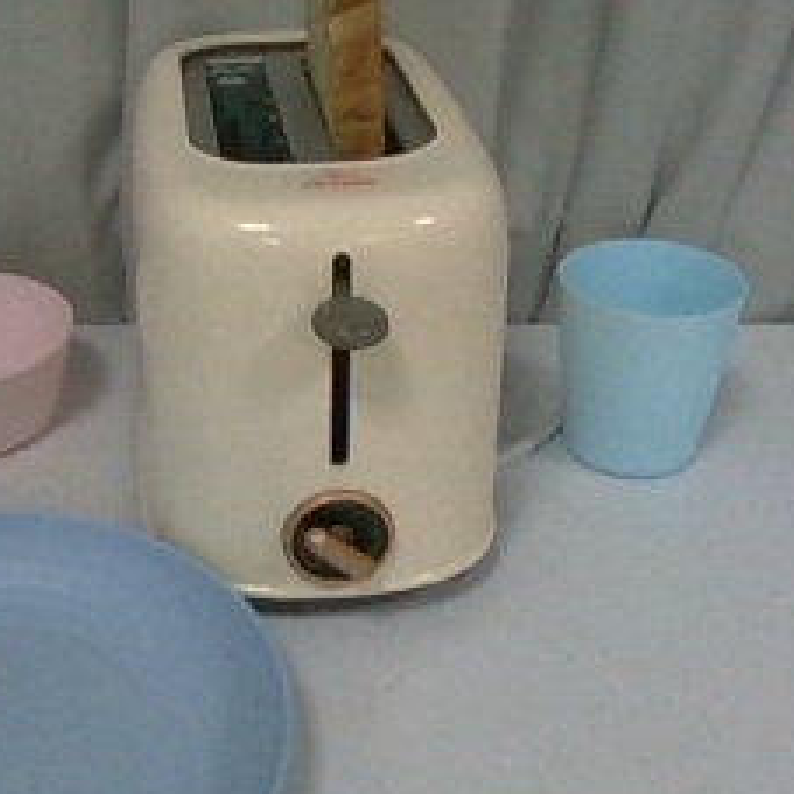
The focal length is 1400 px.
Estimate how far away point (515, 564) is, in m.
0.545
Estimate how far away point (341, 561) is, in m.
0.491
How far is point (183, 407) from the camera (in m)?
0.483
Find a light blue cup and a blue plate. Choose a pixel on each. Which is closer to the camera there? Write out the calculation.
Light blue cup: pixel (641, 344), depth ≈ 55.7 cm
Blue plate: pixel (50, 711), depth ≈ 47.2 cm
Comparison: 47.2 < 55.7
Closer: blue plate
